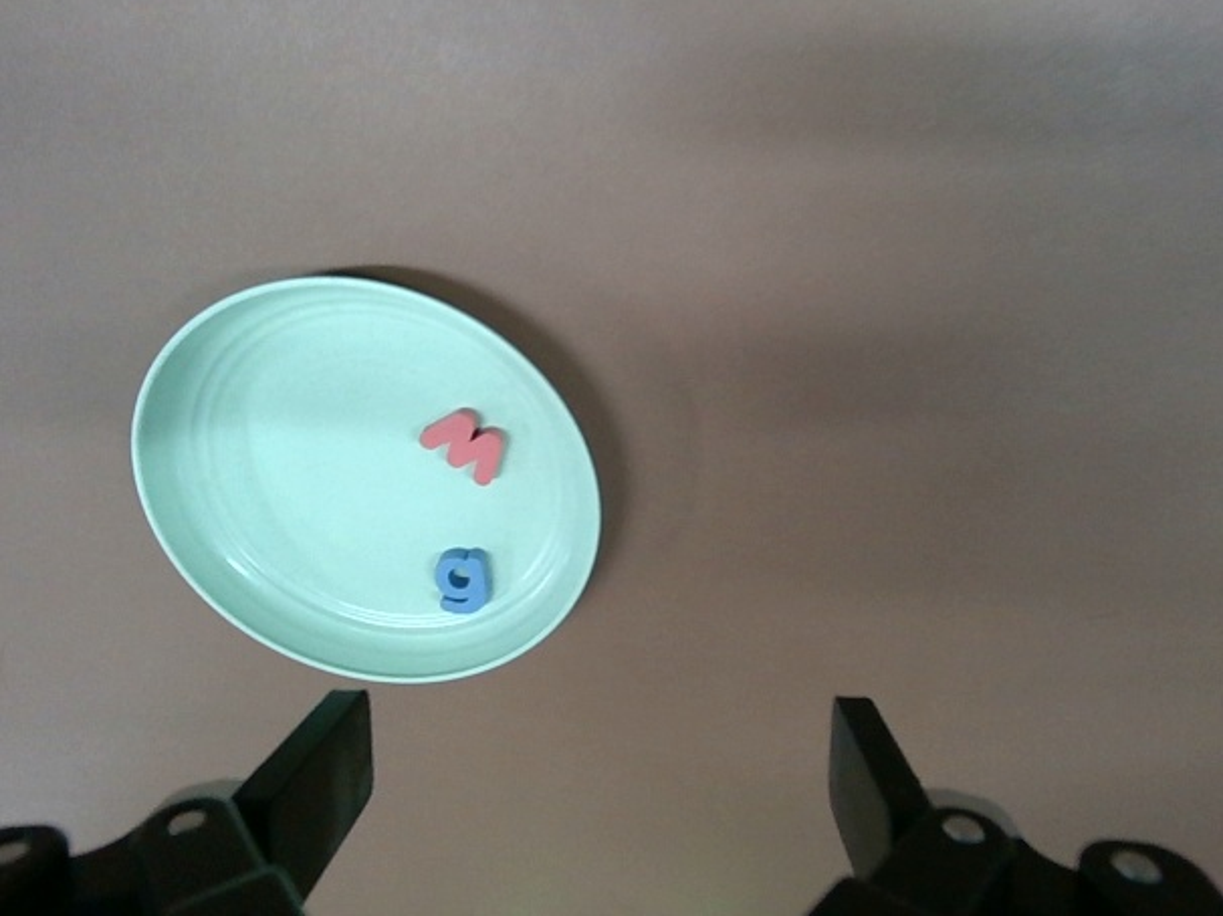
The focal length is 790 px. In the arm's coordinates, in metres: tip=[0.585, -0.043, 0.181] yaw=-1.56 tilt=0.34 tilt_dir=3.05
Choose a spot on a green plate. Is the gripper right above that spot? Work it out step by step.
Green plate: pixel (245, 473)
Going straight down, the gripper lands at: (642, 403)
Gap right in the image ≈ -0.179 m
Gap up in the image ≈ -0.031 m
Image right, in the arm's axes = (cos(yaw), sin(yaw)) = (cos(-1.56), sin(-1.56)) = (0.011, -1.000)
Image up, in the arm's axes = (-sin(yaw), cos(yaw)) = (1.000, 0.011)
Move = gap right × image right + gap up × image up = -0.179 × (0.011, -1.000) + (-0.031) × (1.000, 0.011) = (-0.033, 0.179) m
Goal = tip + move = (0.585, -0.043) + (-0.033, 0.179) = (0.552, 0.136) m
Distance to move = √((-0.033)² + 0.179²) = 0.182 m
Lined up (within 0.02 m)? 0.182 ≥ 0.02, so no
